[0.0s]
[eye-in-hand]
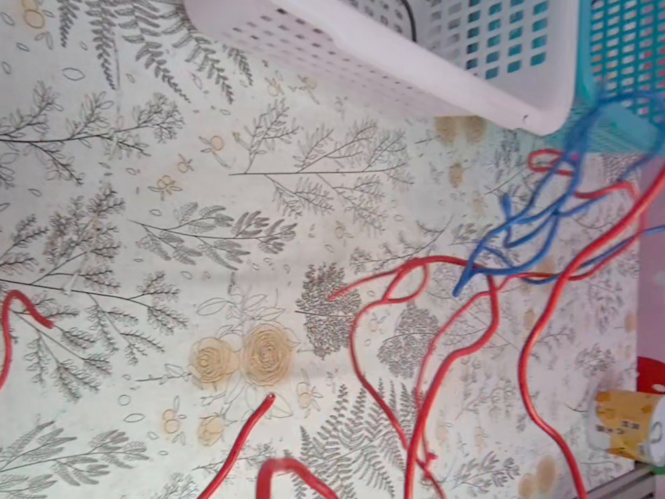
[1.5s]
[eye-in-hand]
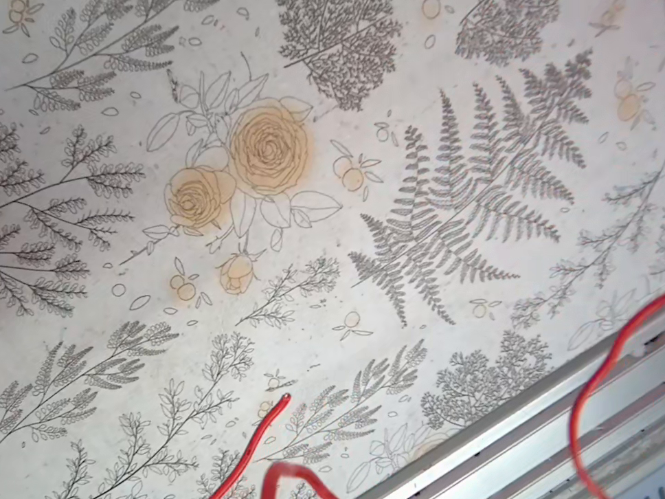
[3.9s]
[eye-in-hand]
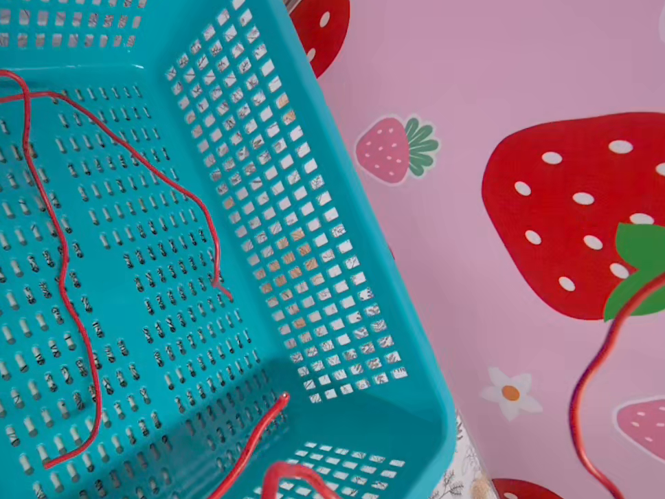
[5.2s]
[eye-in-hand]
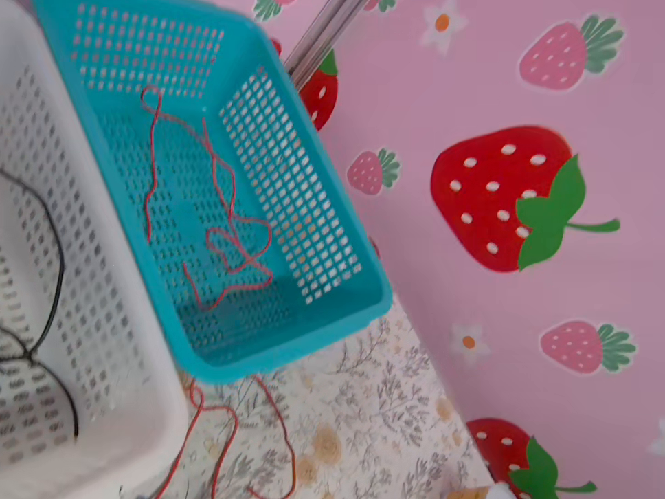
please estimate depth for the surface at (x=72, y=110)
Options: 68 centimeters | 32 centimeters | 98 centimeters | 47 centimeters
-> 32 centimeters
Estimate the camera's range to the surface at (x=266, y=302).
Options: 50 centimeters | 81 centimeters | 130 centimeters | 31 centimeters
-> 50 centimeters
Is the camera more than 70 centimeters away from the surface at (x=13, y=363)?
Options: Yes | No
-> No
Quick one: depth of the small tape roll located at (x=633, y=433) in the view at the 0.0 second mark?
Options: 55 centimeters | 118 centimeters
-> 55 centimeters
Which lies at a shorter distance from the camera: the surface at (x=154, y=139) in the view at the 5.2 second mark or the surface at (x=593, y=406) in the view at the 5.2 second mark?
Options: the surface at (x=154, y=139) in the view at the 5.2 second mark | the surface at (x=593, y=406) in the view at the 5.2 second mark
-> the surface at (x=154, y=139) in the view at the 5.2 second mark
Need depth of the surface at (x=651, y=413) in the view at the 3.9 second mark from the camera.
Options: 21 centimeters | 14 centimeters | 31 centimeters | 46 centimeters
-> 46 centimeters
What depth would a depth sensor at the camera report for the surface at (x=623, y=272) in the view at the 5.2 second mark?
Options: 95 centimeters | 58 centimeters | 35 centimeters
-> 58 centimeters
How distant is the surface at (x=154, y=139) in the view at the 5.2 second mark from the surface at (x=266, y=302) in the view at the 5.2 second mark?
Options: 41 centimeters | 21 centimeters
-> 21 centimeters
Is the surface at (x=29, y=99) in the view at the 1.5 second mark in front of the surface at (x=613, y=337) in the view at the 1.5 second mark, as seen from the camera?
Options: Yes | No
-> Yes
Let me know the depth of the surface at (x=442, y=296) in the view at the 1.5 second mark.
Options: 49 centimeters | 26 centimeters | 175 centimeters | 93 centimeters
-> 26 centimeters
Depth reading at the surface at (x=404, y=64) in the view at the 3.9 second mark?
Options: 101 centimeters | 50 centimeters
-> 50 centimeters
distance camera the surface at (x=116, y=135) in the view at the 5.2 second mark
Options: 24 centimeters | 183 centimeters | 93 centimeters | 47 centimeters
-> 47 centimeters
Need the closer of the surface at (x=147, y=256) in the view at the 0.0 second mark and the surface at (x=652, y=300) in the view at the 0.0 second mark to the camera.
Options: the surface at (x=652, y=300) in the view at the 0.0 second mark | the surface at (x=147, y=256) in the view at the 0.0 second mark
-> the surface at (x=147, y=256) in the view at the 0.0 second mark
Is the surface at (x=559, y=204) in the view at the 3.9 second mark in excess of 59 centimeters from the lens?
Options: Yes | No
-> No
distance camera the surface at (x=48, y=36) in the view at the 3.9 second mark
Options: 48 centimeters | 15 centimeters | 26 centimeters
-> 26 centimeters
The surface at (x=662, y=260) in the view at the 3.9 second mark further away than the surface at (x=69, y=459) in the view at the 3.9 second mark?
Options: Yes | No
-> Yes
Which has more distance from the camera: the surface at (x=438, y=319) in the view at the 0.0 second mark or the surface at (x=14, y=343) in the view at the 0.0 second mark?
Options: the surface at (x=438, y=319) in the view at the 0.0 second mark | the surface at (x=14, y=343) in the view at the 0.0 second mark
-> the surface at (x=438, y=319) in the view at the 0.0 second mark
